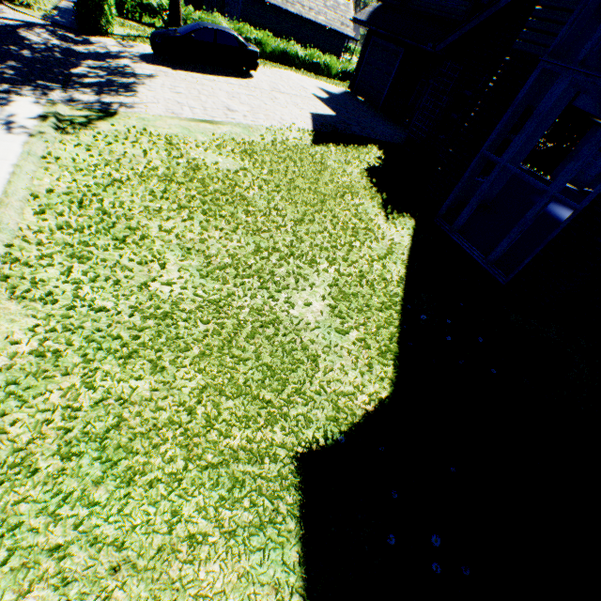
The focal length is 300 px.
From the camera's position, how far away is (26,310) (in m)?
3.99

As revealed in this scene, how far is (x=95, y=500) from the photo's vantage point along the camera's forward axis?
287cm

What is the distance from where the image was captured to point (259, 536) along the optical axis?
2986mm

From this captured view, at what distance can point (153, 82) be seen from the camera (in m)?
11.5

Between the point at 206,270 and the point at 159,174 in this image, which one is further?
the point at 159,174

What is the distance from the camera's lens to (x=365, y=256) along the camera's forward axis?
6.49m

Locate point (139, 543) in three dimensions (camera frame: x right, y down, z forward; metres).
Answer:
(-1.45, 2.19, 2.71)

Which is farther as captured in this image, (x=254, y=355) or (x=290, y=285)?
(x=290, y=285)

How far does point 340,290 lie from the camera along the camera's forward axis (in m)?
5.51

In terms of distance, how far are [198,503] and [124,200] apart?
5876mm

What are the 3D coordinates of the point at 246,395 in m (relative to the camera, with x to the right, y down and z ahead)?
(-0.70, 1.24, 3.91)

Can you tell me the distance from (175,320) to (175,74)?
13421 millimetres

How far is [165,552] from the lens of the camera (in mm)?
2744

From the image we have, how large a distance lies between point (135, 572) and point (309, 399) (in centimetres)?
235

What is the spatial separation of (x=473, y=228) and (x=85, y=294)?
917 cm

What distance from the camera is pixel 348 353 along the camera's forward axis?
4.55 metres

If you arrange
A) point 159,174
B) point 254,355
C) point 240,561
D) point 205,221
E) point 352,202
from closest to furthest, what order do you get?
point 240,561
point 254,355
point 205,221
point 159,174
point 352,202

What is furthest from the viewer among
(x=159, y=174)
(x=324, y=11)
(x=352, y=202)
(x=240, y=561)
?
(x=324, y=11)

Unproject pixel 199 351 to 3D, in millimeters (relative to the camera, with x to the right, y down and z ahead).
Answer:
(-1417, 719, 4219)

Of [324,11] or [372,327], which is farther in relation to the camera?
[324,11]

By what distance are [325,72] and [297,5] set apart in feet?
18.3

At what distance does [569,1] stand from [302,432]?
855 cm

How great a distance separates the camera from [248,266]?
5582 mm
